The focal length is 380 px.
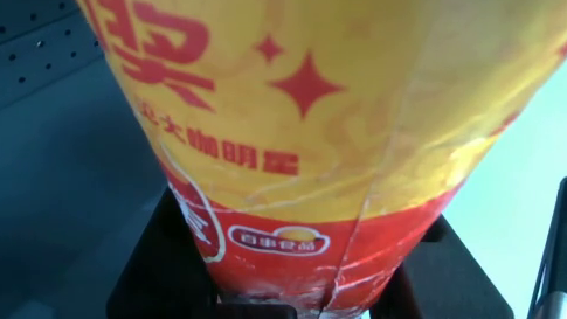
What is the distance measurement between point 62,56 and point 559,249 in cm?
51.7

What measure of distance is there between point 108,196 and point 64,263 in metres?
0.050

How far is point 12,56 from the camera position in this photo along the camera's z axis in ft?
0.796

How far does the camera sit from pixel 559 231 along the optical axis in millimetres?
453

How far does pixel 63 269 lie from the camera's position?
218 mm

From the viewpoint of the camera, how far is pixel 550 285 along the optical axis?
1.339 ft

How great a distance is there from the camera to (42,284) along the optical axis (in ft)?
0.689

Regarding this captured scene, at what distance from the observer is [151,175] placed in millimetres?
277

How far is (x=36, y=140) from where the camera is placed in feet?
0.859

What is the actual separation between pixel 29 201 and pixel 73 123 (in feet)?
0.231

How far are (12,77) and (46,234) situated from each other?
112mm

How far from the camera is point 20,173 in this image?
9.60 inches

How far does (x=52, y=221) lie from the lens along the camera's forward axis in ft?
0.759

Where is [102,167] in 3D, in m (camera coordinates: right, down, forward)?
(-0.128, 0.006, 0.265)

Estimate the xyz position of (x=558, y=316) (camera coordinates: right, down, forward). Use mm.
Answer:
(254, 145, 380)

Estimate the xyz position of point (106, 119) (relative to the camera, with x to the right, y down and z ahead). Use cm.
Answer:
(-13.8, -3.1, 29.1)

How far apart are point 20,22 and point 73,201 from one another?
0.395 ft
